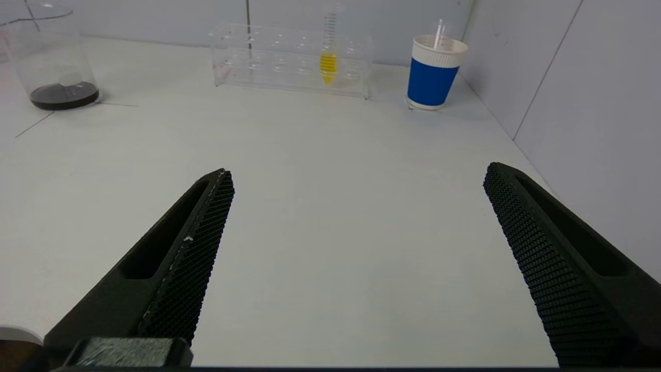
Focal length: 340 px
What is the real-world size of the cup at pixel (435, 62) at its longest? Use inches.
4
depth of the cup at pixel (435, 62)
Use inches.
18
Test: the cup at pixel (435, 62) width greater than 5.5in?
no
